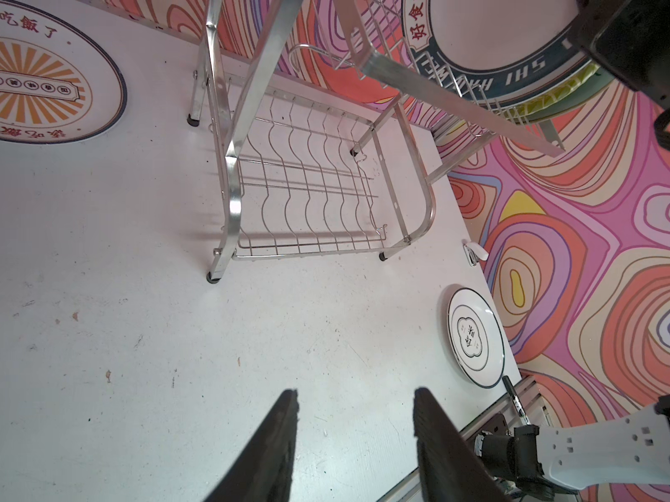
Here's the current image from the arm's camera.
- depth order the spot at 250,257 vs the spot at 186,57 - farther: spot at 186,57
- depth order the spot at 525,393 vs the spot at 410,421 - farther: spot at 525,393
- the spot at 601,147 depth (from camera) (m): 0.577
